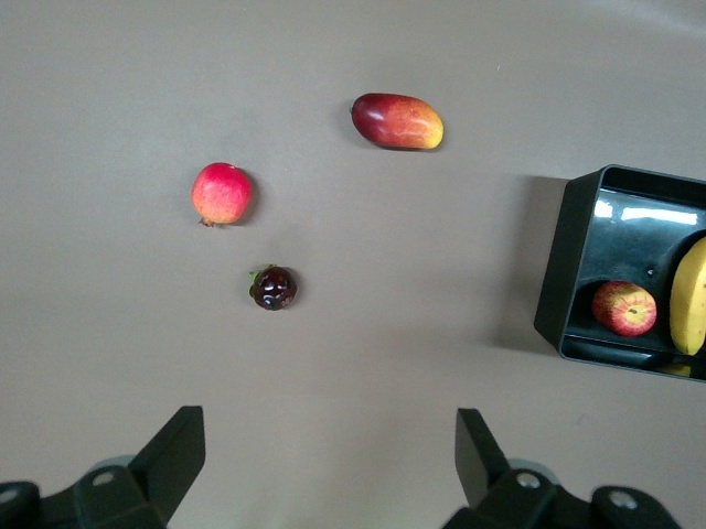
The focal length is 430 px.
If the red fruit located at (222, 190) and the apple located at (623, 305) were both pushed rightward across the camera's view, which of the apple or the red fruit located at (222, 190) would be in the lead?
The apple
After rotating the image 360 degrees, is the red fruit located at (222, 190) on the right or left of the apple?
Left
